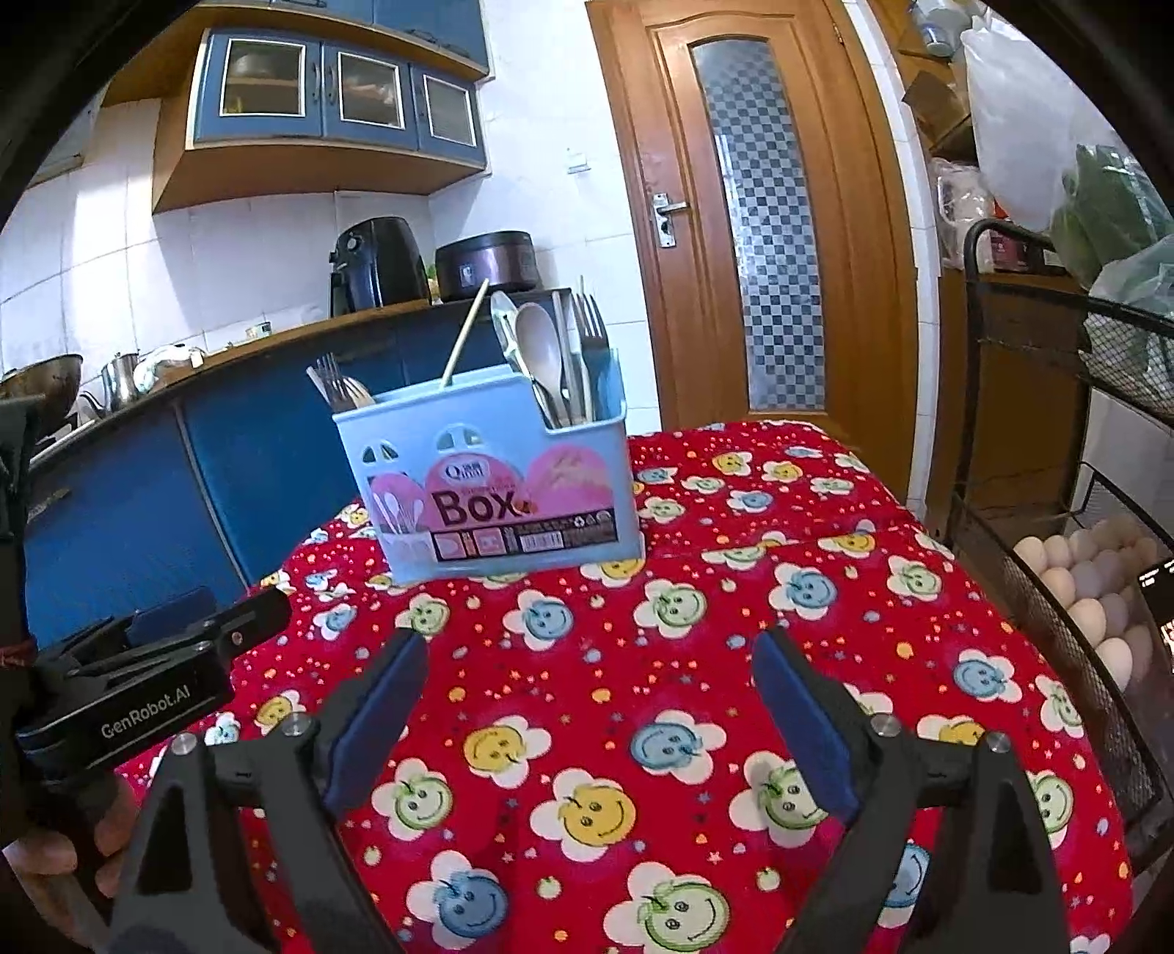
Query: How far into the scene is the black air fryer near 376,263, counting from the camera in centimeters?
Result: 88.9 cm
